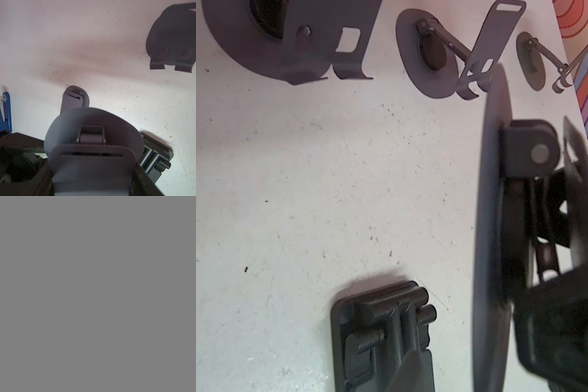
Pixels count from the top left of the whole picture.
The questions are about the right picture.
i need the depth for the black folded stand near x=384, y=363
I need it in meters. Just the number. 0.252
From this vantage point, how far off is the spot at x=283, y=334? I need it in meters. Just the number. 0.234
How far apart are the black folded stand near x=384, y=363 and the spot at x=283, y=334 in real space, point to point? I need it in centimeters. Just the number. 6.3
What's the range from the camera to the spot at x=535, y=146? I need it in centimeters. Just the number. 8.7
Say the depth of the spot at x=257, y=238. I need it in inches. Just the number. 9.1
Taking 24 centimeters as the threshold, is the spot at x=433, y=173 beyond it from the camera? yes
